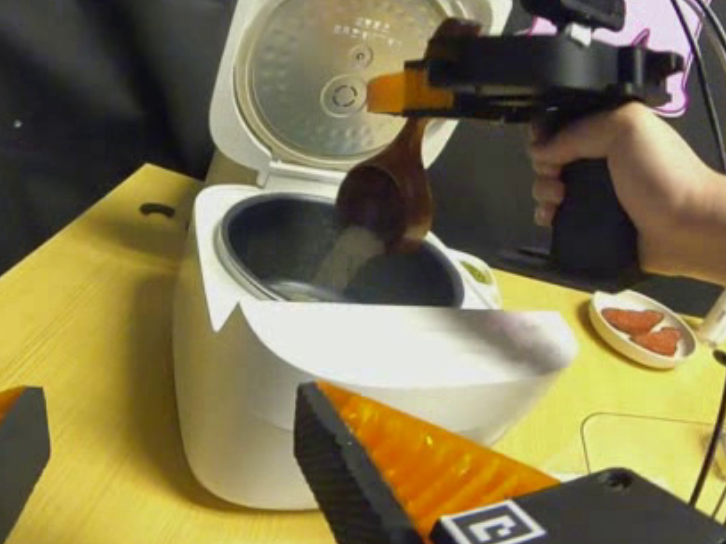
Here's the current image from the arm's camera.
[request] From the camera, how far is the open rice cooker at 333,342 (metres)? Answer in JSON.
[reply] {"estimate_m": 0.30}
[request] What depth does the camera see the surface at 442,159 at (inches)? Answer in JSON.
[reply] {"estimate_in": 35}
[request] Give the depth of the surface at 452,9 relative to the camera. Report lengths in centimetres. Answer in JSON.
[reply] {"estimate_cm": 44}
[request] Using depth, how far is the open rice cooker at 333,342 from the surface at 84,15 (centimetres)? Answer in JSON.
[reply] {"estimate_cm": 75}
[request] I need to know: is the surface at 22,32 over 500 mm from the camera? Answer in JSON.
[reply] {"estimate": true}
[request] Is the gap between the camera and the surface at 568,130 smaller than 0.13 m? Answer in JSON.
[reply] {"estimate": false}
